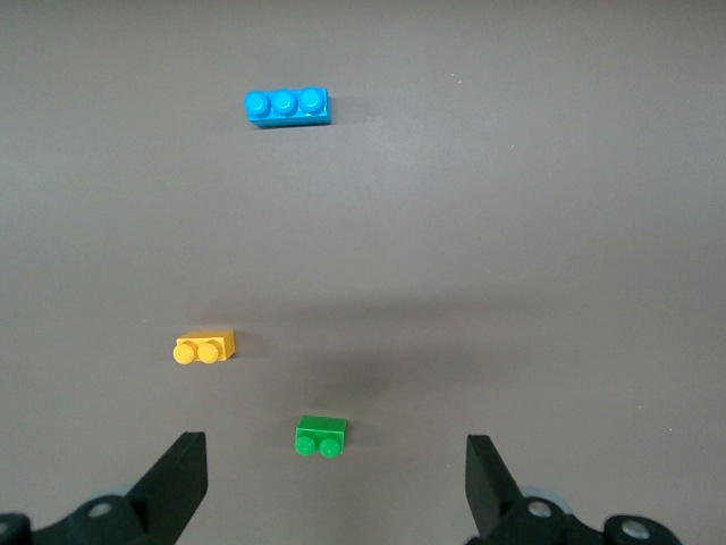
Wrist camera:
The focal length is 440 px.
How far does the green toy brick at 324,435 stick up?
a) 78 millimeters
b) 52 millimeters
b

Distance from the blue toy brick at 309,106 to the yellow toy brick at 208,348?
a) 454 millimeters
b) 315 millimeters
b

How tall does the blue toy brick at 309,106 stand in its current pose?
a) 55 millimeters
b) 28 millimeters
a

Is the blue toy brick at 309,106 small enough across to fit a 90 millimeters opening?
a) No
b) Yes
b

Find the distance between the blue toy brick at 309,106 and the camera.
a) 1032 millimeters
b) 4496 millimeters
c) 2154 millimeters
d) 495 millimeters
d

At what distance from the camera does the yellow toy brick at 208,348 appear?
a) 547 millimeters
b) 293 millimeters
a

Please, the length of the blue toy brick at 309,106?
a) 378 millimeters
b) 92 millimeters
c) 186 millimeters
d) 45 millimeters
b

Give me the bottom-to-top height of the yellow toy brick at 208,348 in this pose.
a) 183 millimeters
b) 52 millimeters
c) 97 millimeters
b

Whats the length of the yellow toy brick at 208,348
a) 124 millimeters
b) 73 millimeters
b

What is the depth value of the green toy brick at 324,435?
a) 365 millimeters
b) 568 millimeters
b

